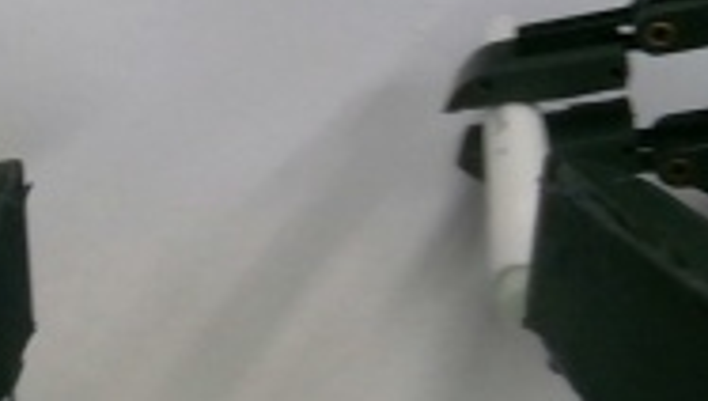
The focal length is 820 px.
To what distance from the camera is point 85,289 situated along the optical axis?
20.2 cm

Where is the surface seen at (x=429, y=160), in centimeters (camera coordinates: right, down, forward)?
(2.2, -1.2, 26.3)

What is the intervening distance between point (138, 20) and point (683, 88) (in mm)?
194

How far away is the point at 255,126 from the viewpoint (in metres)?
0.255

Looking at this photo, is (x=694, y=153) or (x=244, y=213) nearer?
(x=694, y=153)

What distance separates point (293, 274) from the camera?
0.222m

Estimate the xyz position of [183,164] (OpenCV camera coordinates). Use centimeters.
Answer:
(-5.1, -1.1, 23.8)

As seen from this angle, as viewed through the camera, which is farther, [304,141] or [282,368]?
[304,141]

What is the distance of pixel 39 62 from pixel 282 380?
0.131m

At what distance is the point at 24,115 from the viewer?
0.773 feet

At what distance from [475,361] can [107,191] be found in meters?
0.108

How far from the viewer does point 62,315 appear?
19.6cm

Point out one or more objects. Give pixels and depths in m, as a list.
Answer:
- tube [513,187]: 0.202 m

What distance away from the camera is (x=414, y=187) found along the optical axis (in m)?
0.254

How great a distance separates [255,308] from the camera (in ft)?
0.697

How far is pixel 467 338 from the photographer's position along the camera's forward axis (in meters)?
0.222

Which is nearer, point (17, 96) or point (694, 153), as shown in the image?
point (694, 153)
